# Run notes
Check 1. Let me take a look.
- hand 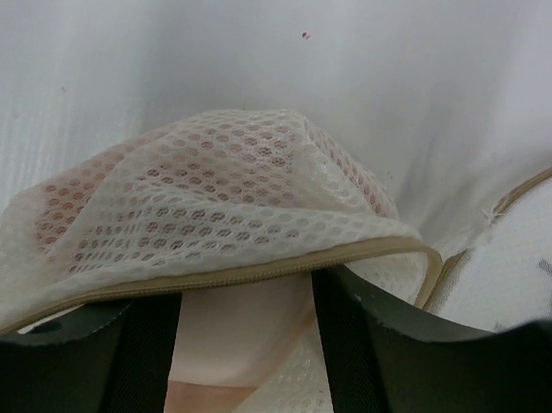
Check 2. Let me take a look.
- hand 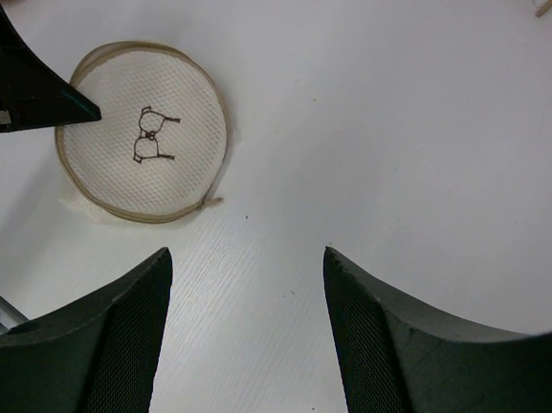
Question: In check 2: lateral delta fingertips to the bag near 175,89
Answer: Probably 70 mm left.

